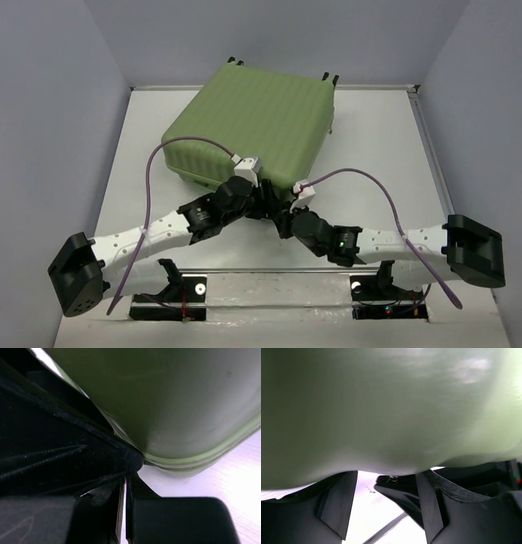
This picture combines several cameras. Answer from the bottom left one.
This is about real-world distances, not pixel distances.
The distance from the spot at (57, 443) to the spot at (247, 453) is 22.1 centimeters.
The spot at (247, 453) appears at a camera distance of 20.1 centimeters.
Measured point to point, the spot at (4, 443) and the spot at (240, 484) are 23.1 centimeters apart.
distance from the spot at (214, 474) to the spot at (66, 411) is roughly 20.3 centimeters
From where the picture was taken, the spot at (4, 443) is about 6.0 centimeters away.
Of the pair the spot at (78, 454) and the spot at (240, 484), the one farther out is the spot at (240, 484).
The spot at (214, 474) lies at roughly 20.9 centimeters from the camera.
